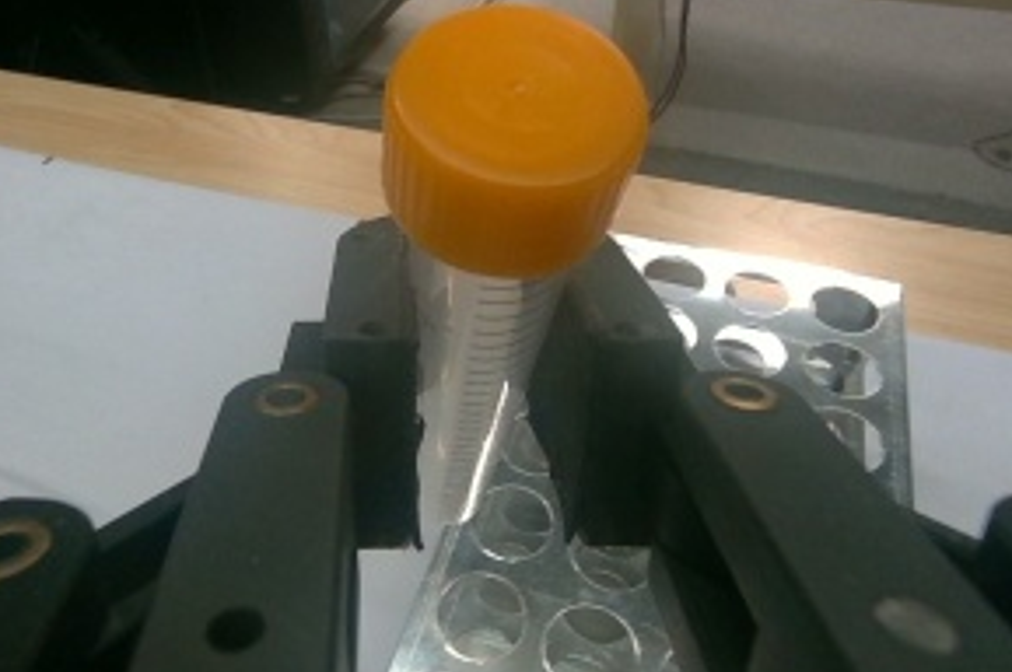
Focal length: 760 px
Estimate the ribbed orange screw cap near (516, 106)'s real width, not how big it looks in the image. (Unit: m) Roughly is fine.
I'd put it at 0.02 m.

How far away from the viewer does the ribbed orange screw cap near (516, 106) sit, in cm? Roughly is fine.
The depth is 6 cm.

